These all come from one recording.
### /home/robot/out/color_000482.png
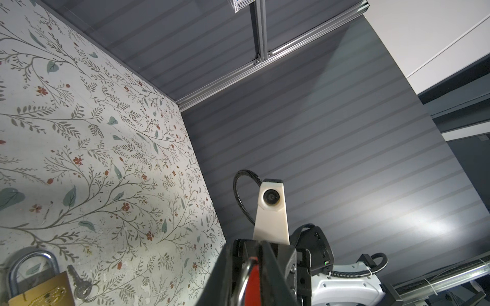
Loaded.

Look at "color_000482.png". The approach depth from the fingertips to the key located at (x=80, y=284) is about seven centimetres.
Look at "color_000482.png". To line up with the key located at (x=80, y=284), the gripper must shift left.
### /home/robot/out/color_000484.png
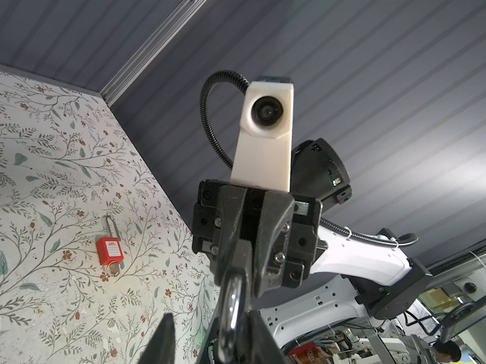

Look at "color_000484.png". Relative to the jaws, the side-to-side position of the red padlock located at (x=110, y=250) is eighteen centimetres to the left.
